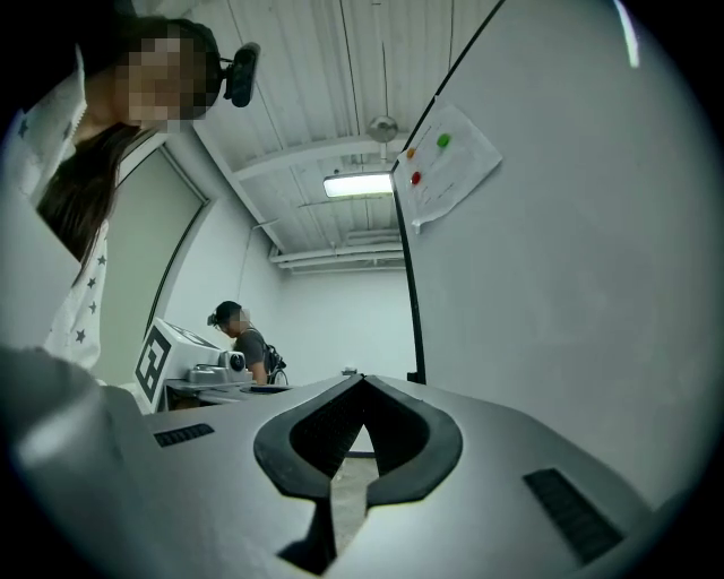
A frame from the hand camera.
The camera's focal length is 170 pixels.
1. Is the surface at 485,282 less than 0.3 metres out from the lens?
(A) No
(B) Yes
(B) Yes
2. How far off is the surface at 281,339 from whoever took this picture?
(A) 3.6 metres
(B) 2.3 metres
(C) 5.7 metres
(B) 2.3 metres
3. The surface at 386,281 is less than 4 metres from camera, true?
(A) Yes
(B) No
(A) Yes
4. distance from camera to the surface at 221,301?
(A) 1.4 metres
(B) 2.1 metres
(A) 1.4 metres
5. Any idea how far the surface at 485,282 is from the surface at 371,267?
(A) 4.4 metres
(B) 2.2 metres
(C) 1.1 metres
(B) 2.2 metres
